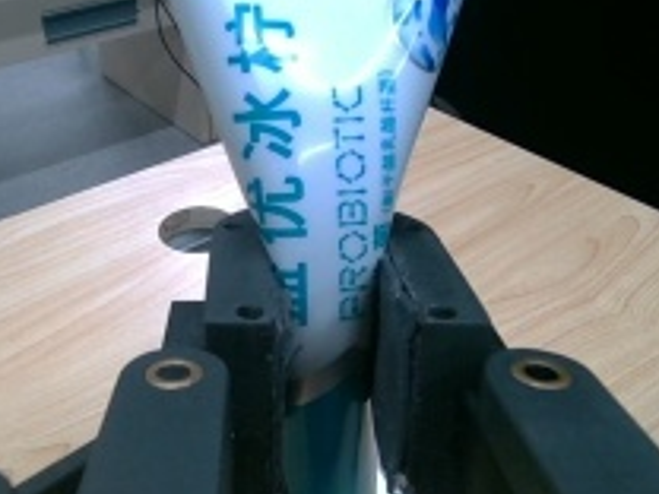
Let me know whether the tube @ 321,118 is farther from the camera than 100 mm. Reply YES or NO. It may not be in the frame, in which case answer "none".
NO
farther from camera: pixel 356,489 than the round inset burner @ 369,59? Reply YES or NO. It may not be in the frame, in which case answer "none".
none
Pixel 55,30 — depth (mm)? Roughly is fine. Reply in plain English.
Depth: 1306 mm.
